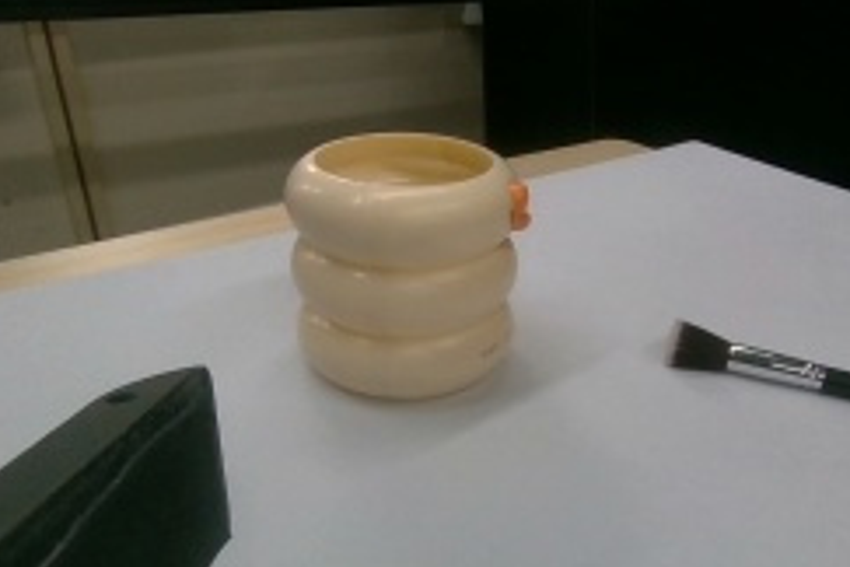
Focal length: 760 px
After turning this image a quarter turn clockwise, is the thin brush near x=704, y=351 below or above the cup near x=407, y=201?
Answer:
below
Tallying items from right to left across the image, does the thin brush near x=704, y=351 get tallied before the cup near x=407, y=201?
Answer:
yes
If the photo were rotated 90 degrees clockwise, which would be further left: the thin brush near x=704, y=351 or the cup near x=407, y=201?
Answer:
the thin brush
